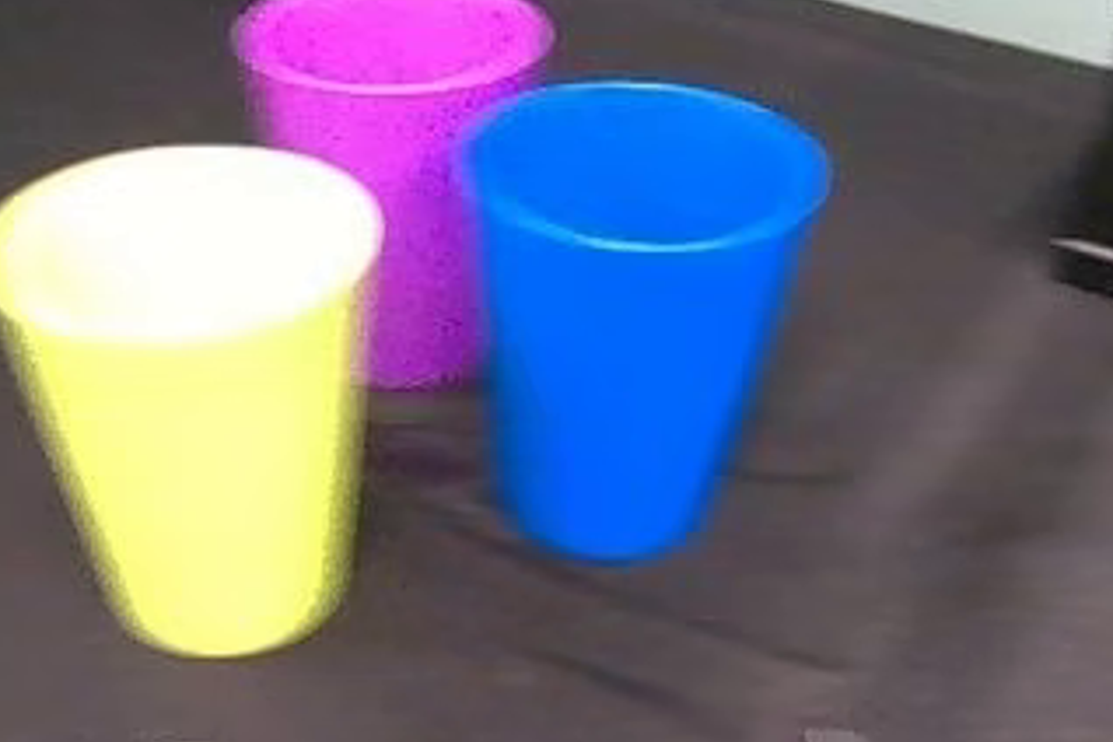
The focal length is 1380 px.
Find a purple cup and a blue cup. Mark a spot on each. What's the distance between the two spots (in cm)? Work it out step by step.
Purple cup: pixel (379, 92), depth ≈ 27.4 cm
Blue cup: pixel (642, 211), depth ≈ 28.9 cm
Gap in the image plane ≈ 5.8 cm
Depth gap = 28.9 − 27.4 = 1.5 cm
Distance = √(gap in the image plane² + depth gap²) = √(5.8² + 1.5²) = 6.0 cm
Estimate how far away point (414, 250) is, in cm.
30.4
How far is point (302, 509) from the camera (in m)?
0.25
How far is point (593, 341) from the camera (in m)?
0.24
